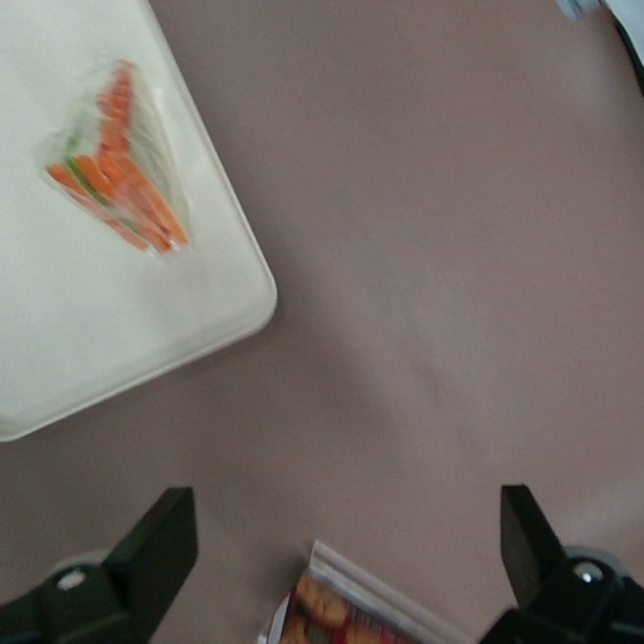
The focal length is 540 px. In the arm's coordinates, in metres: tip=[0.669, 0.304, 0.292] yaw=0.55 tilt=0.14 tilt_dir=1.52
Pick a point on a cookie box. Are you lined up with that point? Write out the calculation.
Cookie box: at (339, 616)
Spot straight below the gripper: (350, 366)
Error right in the picture: about -0.013 m
Error up in the picture: about -0.197 m
Picture right, in the arm's axes = (cos(yaw), sin(yaw)) = (cos(0.55), sin(0.55)) = (0.853, 0.523)
Picture up, in the arm's axes = (-sin(yaw), cos(yaw)) = (-0.523, 0.853)
Move = error right * picture right + error up * picture up = -0.013 * (0.853, 0.523) + (-0.197) * (-0.523, 0.853) = (0.092, -0.175) m
New position = tip + move = (0.669, 0.304) + (0.092, -0.175) = (0.761, 0.129) m
Length of the move = sqrt(0.092^2 + (-0.175)^2) = 0.198 m
Lined up (within 0.02 m)? 0.198 >= 0.02, so no
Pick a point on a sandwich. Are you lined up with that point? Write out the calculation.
Sandwich: at (116, 159)
Spot straight below the gripper: (350, 366)
Error right in the picture: about -0.149 m
Error up in the picture: about 0.150 m
Picture right, in the arm's axes = (cos(yaw), sin(yaw)) = (cos(0.55), sin(0.55)) = (0.853, 0.523)
Picture up, in the arm's axes = (-sin(yaw), cos(yaw)) = (-0.523, 0.853)
Move = error right * picture right + error up * picture up = -0.149 * (0.853, 0.523) + 0.150 * (-0.523, 0.853) = (-0.206, 0.050) m
New position = tip + move = (0.669, 0.304) + (-0.206, 0.050) = (0.463, 0.354) m
Length of the move = sqrt((-0.206)^2 + 0.050^2) = 0.212 m
Lined up (within 0.02 m)? 0.212 >= 0.02, so no
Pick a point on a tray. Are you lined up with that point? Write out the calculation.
Tray: at (14, 321)
Spot straight below the gripper: (350, 366)
Error right in the picture: about -0.266 m
Error up in the picture: about 0.044 m
Picture right, in the arm's axes = (cos(yaw), sin(yaw)) = (cos(0.55), sin(0.55)) = (0.853, 0.523)
Picture up, in the arm's axes = (-sin(yaw), cos(yaw)) = (-0.523, 0.853)
Move = error right * picture right + error up * picture up = -0.266 * (0.853, 0.523) + 0.044 * (-0.523, 0.853) = (-0.250, -0.102) m
New position = tip + move = (0.669, 0.304) + (-0.250, -0.102) = (0.419, 0.202) m
Length of the move = sqrt((-0.250)^2 + (-0.102)^2) = 0.270 m
Lined up (within 0.02 m)? 0.270 >= 0.02, so no
